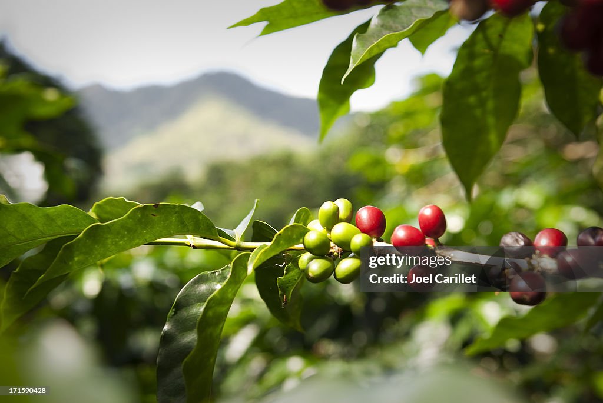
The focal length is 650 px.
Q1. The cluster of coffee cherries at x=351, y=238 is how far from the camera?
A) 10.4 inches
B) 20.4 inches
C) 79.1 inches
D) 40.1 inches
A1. A

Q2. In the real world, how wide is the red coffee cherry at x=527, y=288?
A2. 0.5 inches

